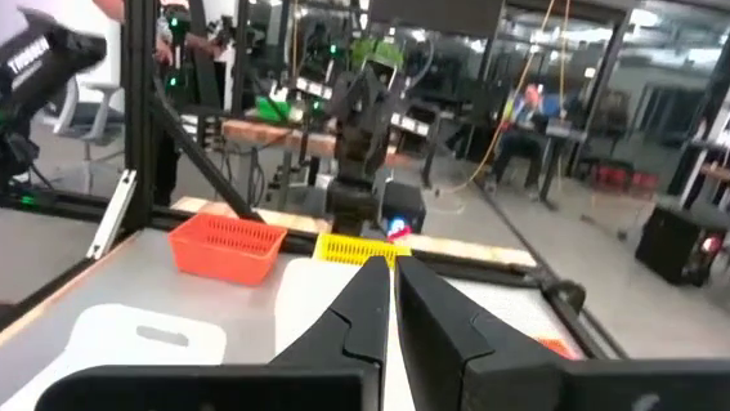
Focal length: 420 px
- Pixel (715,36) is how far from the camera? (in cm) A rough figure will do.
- 393 centimeters
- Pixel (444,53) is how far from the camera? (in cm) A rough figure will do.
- 412 centimeters
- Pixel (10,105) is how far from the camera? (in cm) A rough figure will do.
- 67 centimeters
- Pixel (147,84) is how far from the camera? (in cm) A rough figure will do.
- 65 centimeters
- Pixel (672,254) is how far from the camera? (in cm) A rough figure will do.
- 296 centimeters
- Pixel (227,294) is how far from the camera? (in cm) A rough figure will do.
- 59 centimeters
